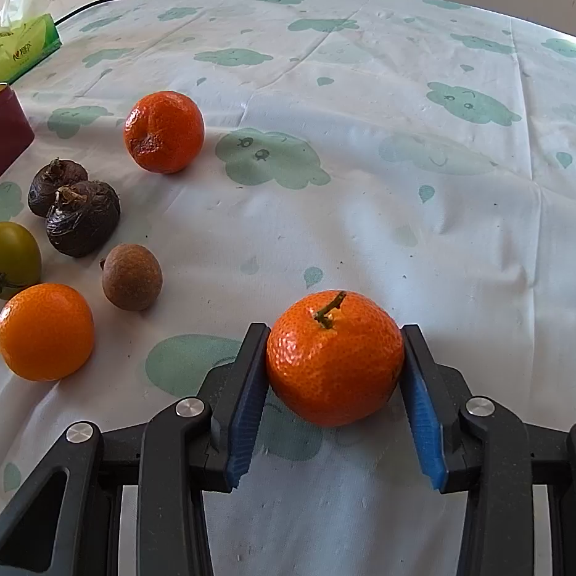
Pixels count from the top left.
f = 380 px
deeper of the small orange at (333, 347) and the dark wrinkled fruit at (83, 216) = dark wrinkled fruit
